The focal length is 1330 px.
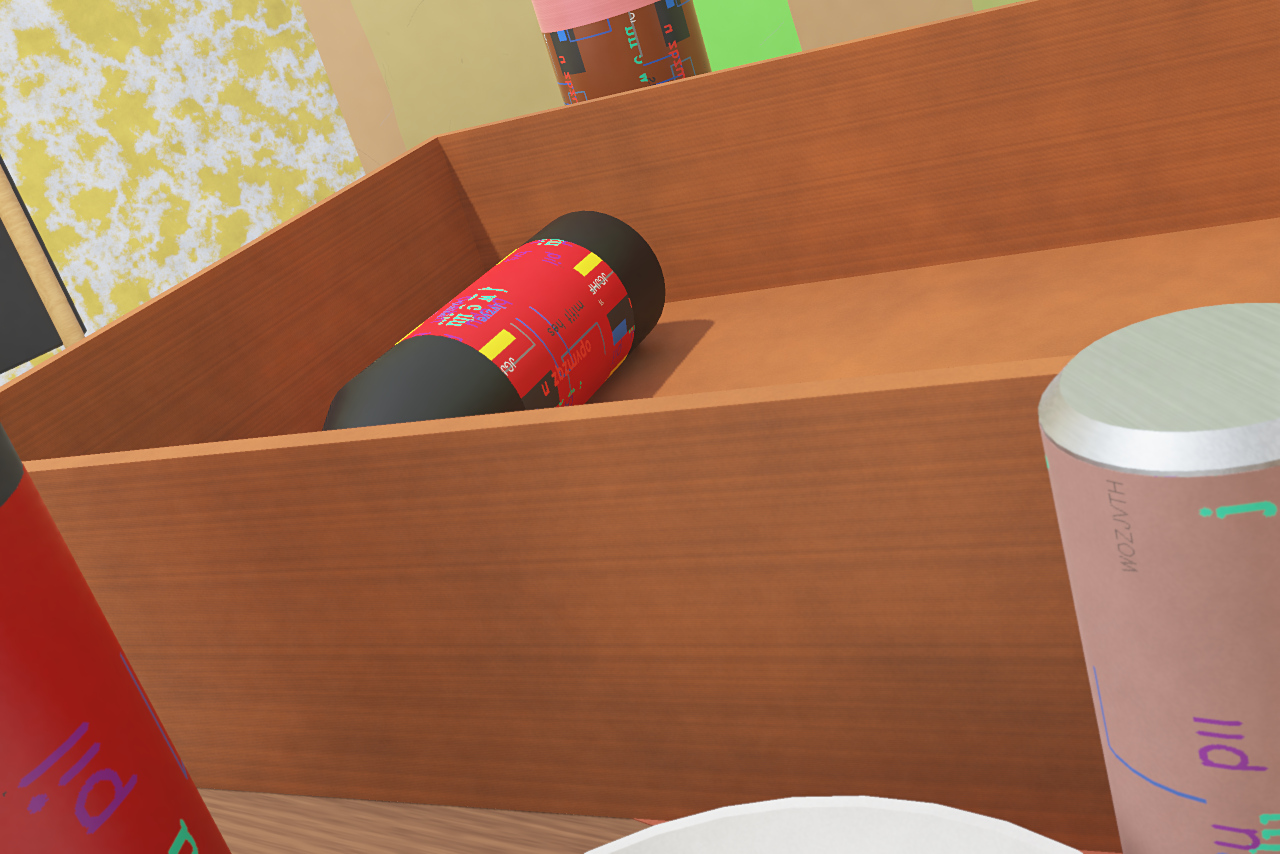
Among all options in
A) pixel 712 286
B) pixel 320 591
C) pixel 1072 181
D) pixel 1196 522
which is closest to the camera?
pixel 1196 522

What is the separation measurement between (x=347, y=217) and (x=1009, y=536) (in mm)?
481

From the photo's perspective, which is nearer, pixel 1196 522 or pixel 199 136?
pixel 1196 522

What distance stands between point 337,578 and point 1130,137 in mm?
426

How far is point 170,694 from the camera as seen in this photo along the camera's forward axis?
417mm

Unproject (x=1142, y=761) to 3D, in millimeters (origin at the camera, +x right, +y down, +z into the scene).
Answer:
(84, 56, 221)

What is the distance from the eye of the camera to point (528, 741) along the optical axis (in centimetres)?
36.0

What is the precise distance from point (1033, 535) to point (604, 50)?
0.520m

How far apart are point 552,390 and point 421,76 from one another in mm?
660

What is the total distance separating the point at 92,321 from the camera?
2606 mm

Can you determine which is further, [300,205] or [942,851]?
[300,205]

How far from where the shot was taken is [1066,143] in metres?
0.615

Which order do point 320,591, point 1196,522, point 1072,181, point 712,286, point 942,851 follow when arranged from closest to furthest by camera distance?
1. point 1196,522
2. point 942,851
3. point 320,591
4. point 1072,181
5. point 712,286

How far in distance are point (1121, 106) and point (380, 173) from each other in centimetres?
36.9

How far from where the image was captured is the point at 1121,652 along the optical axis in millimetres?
212

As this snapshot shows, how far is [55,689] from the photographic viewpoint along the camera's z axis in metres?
0.255

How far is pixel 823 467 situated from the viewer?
0.281m

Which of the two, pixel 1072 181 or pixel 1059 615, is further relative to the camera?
pixel 1072 181

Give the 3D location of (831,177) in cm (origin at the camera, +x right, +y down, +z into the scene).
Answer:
(9.6, -12.6, 66.8)

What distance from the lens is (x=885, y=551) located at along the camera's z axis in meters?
0.284

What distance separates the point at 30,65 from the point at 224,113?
1.263 feet

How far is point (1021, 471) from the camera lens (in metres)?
0.263

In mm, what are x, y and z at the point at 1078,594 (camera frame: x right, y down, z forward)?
(73, 28, 220)
